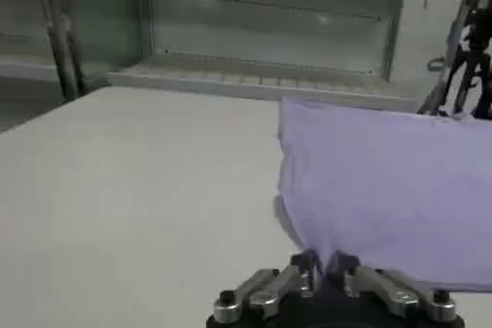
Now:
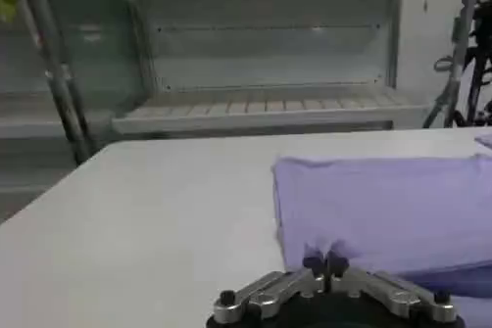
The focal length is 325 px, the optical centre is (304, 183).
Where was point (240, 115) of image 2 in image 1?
[235, 84]
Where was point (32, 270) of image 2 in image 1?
[28, 173]
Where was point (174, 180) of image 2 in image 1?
[166, 123]
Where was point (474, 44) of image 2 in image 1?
[468, 48]
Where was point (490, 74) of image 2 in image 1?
[478, 78]
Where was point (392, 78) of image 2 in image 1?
[386, 72]
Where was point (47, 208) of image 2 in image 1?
[42, 129]
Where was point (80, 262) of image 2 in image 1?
[73, 173]
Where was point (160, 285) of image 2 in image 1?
[145, 197]
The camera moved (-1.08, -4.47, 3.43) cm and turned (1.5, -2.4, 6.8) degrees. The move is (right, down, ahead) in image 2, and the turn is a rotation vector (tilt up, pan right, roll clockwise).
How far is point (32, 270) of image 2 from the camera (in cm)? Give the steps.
Same point in image 1: (28, 173)
Lens distortion: small
Without the rotation = (28, 173) rotated by (-1.5, 2.4, -6.8) degrees = (52, 213)
Shift in y = 213 - 270 = -57 px
Pixels from centre = 213 - 183 = 30 px
Depth = (focal length · move down - pixels from centre · move ahead) / shift = (325 · (-4.47) - 30 · 3.43) / (-57) = (-1452.75 - 102.9) / (-57) = -1555.65 / (-57) = 27.3 cm
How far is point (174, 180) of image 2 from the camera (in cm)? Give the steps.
Same point in image 1: (166, 123)
Lens distortion: small
Without the rotation = (166, 123) rotated by (-1.5, 2.4, -6.8) degrees = (177, 148)
Shift in y = 148 - 180 = -32 px
Pixels from centre = 148 - 183 = -35 px
Depth = (focal length · move down - pixels from centre · move ahead) / shift = (325 · (-4.47) - (-35) · 3.43) / (-32) = (-1452.75 - (-120.05)) / (-32) = -1332.7 / (-32) = 41.6 cm
